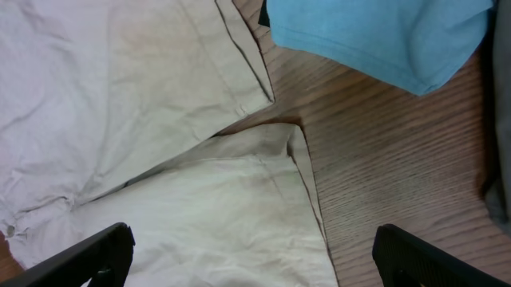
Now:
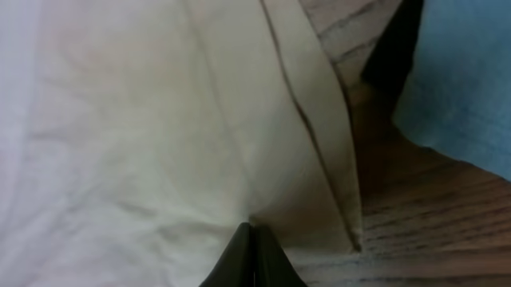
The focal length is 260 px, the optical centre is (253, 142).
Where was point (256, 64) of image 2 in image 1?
[216, 25]
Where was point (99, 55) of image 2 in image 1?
[139, 35]
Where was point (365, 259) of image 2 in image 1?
[279, 105]
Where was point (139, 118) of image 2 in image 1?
[166, 63]
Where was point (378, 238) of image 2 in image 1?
[281, 93]
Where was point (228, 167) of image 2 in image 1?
[213, 76]
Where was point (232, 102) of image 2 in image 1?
[209, 45]
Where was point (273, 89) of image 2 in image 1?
[225, 36]
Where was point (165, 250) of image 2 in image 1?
[191, 127]
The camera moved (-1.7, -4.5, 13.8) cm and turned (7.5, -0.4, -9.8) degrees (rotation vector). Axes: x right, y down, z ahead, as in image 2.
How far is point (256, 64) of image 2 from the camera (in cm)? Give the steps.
In image 1: (216, 25)
Lens distortion: small
With the camera's turn undone = (216, 25) rotated by (-7.5, 0.4, 9.8) degrees = (236, 60)
Disparity in x = 236 - 256 = -20 px
Pixels from centre = 236 - 253 = -17 px
Depth = (focal length * move right - pixels from centre * move ahead) / disparity = (260 * (-1.7) - (-17) * 13.8) / (-20) = (-442 - (-234.6)) / (-20) = -207.4 / (-20) = 10.4 cm
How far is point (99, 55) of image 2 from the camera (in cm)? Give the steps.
In image 1: (139, 35)
Lens distortion: small
With the camera's turn undone = (139, 35) rotated by (-7.5, 0.4, 9.8) degrees = (163, 57)
Disparity in x = 163 - 99 = 64 px
Pixels from centre = 163 - 253 = -90 px
Depth = (focal length * move right - pixels from centre * move ahead) / disparity = (260 * (-1.7) - (-90) * 13.8) / 64 = (-442 - (-1242)) / 64 = 800 / 64 = 12.5 cm
